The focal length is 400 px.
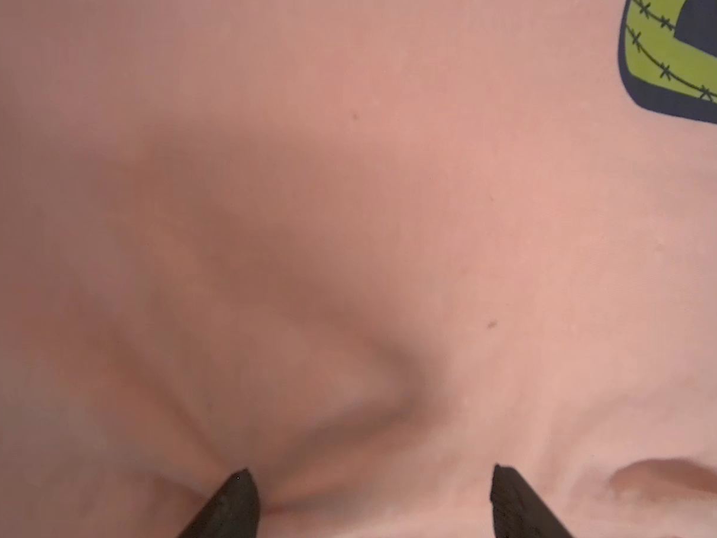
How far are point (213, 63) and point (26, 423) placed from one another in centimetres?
8.0

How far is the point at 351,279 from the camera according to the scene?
0.102 m

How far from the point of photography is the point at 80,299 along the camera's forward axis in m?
0.086

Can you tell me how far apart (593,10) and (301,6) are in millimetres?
87

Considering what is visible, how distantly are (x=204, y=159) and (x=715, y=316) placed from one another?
0.583ft

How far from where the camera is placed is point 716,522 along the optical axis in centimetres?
15.4

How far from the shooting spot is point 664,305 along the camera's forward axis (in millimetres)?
132

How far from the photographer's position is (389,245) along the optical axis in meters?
0.103

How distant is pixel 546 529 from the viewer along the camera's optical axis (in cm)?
7.0

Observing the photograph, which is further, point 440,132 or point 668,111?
point 668,111

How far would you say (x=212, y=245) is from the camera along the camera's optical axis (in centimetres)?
9.2

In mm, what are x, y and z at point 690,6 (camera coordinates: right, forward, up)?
(110, 126, 81)

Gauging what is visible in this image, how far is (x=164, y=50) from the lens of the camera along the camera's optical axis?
8.4 centimetres

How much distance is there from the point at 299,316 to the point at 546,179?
7.9 centimetres

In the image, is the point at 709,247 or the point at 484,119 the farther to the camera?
the point at 709,247

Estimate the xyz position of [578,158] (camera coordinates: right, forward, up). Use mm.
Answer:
(66, 117, 31)

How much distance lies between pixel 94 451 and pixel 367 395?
63 millimetres

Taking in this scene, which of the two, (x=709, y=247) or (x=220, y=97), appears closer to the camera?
(x=220, y=97)

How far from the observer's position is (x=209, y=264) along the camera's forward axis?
0.092 meters

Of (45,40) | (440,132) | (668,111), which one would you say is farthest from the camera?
(668,111)

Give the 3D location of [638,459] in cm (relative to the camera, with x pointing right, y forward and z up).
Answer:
(10.0, 13.8, -6.3)

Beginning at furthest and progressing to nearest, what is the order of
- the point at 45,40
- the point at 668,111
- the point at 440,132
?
the point at 668,111, the point at 440,132, the point at 45,40

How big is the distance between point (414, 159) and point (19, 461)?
0.107 m
